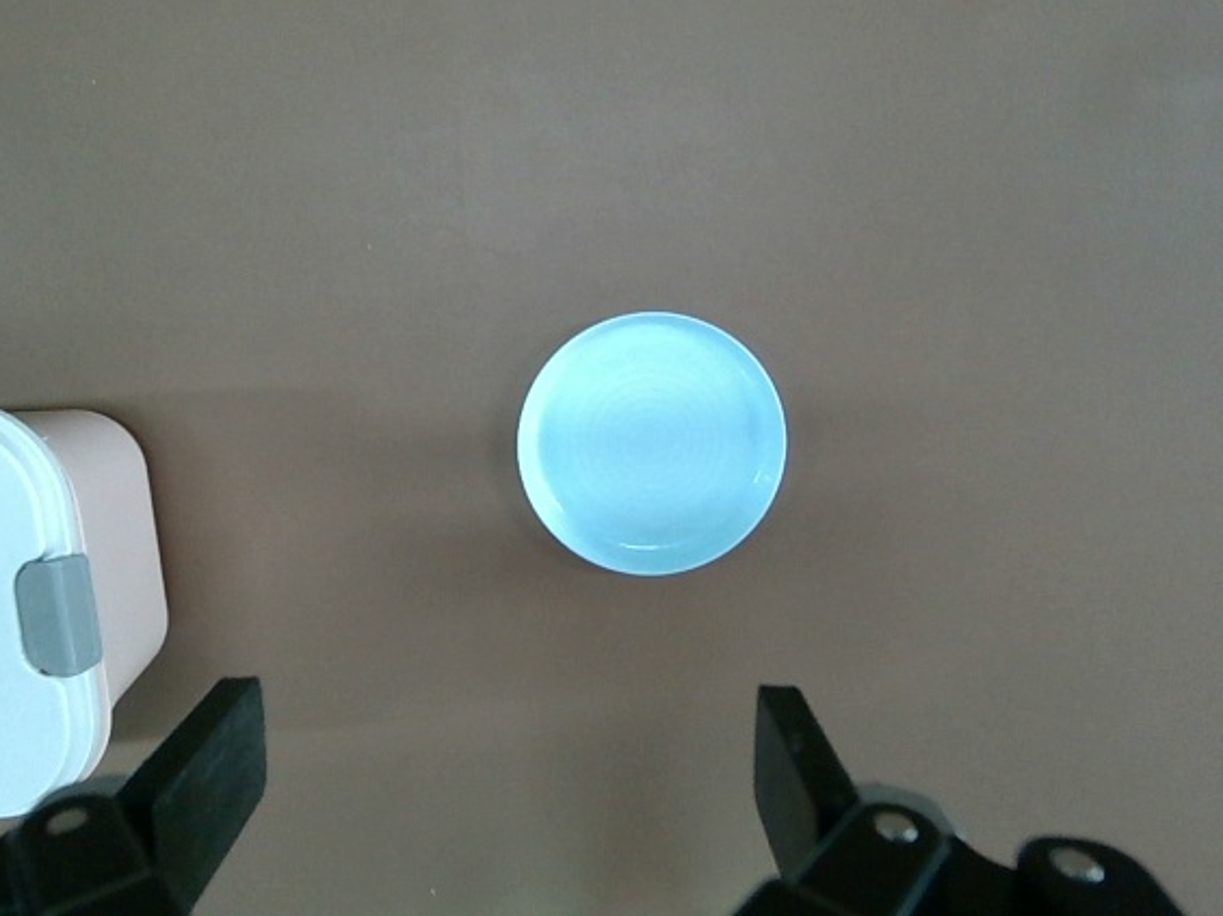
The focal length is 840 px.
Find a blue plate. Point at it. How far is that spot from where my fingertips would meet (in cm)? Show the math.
Where the fingertips would meet: pixel (517, 704), depth ~ 16.4 cm
Blue plate: pixel (650, 423), depth ~ 58.6 cm
Ahead = object depth - fingertip depth = 58.6 - 16.4 = 42.2 cm
Right of the fingertips ~ 6.5 cm
Down from the fingertips ~ -4.3 cm
Total distance = sqrt(ahead**2 + right**2 + down**2) = sqrt(42.2**2 + 6.5**2 + (-4.3)**2) = 42.9 cm
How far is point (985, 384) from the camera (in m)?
0.59
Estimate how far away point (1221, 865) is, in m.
0.64
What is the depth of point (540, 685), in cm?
61.9
